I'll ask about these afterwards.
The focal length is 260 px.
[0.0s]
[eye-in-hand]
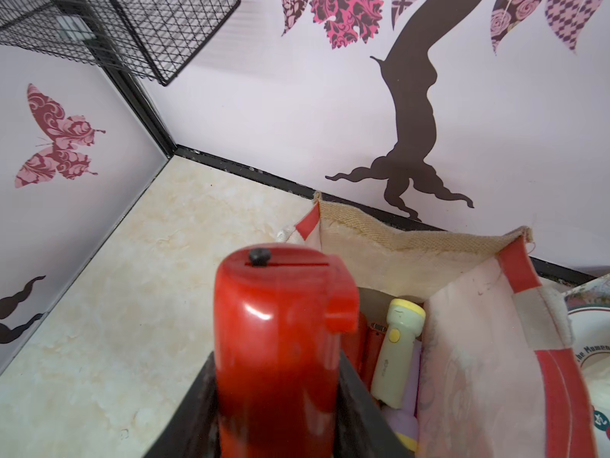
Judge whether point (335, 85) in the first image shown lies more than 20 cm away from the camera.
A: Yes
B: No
A
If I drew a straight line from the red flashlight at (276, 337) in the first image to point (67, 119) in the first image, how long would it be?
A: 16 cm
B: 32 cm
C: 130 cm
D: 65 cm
D
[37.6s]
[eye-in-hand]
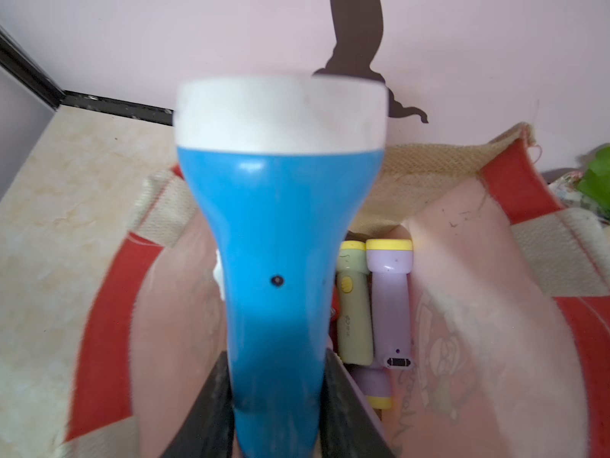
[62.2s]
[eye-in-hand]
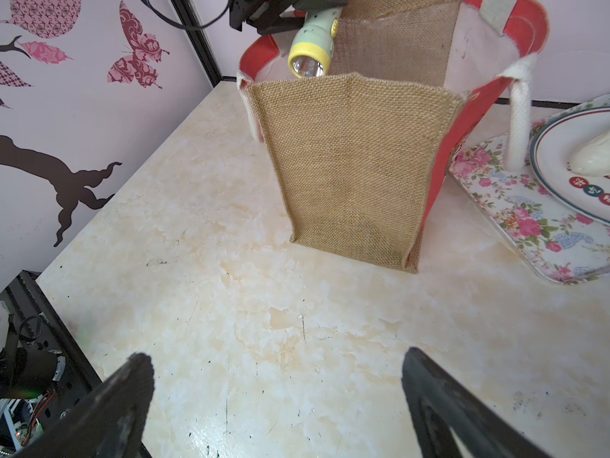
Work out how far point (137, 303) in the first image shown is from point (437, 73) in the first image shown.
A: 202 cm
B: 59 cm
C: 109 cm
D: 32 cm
B
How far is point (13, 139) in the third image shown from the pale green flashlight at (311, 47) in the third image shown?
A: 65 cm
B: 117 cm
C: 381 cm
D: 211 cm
A
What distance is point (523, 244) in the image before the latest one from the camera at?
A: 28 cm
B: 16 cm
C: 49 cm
B
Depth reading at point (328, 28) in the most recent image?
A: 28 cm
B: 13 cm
A
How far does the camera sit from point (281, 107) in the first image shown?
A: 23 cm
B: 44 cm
B
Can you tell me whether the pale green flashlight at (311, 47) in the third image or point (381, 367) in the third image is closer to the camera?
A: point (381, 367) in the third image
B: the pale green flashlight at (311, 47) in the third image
B
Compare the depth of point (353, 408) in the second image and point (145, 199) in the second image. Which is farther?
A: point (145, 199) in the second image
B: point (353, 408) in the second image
A
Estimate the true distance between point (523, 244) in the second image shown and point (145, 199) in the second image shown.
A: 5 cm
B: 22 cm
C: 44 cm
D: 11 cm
B
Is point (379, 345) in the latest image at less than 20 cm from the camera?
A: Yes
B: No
B
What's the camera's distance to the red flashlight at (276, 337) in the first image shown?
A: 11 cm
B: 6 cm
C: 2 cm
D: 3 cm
B
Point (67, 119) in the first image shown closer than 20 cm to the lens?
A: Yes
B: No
B
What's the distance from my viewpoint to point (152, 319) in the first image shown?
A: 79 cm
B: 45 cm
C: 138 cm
B
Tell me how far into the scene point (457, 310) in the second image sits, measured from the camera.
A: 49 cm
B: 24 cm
B
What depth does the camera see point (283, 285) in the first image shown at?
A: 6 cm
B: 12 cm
A
